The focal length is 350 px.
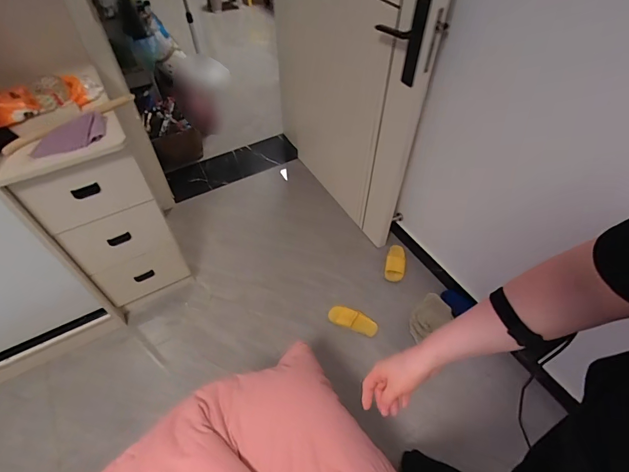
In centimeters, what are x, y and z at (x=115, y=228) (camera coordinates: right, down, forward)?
(-66.4, -2.5, 116.2)

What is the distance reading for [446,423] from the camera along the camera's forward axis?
122.9 cm

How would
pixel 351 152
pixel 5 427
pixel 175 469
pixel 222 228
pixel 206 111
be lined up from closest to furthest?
pixel 175 469, pixel 5 427, pixel 351 152, pixel 222 228, pixel 206 111

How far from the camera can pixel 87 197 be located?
103.0 cm

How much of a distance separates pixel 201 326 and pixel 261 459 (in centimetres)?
84.6

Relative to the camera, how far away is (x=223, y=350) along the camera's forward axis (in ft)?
4.557

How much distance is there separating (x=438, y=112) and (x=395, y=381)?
105.5cm

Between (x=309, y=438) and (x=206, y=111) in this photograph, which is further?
(x=206, y=111)

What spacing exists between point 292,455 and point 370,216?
4.161ft

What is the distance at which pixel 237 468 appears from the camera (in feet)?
2.138

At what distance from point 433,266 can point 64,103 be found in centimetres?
149.7

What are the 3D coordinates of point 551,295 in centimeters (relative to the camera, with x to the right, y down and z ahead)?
(27.5, 6.9, 41.1)

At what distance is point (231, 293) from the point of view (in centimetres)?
158.4

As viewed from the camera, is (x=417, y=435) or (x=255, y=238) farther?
(x=255, y=238)

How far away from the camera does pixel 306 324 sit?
4.723 feet

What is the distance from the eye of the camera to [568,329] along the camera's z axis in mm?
415

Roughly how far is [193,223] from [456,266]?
4.344 feet

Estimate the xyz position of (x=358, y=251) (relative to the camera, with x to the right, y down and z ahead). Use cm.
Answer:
(22.1, 8.0, 176.3)

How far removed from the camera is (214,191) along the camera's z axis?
202.9 cm

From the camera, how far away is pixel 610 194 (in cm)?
91.7

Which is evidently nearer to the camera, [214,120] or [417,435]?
[417,435]

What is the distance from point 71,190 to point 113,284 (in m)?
0.456

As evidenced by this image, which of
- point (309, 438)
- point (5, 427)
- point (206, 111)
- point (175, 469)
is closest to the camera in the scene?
point (175, 469)
